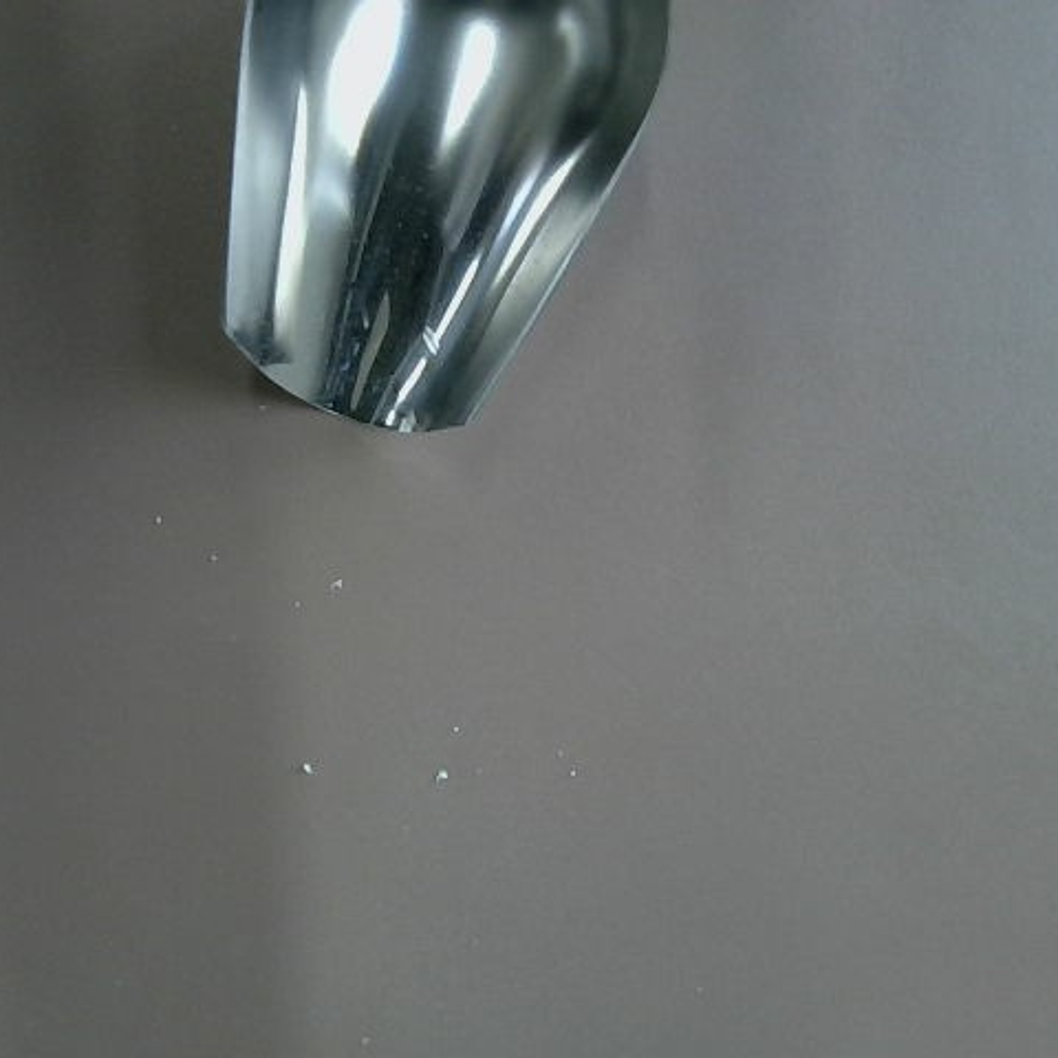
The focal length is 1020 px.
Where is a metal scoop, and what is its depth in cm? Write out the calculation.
Location: (430, 153)
Edge pixels: (234, 196), (593, 219)
Span in pixels = sqrt((593 - 234)^2 + (219 - 196)^2) = 360 px
True span: about 8.7 cm
Distance = focal length * true span / span in pixels = 1020 * 8.7 / 360 = 24.6 cm
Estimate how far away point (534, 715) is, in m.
0.30
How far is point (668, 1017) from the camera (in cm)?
31.0
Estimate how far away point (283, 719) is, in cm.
29.6
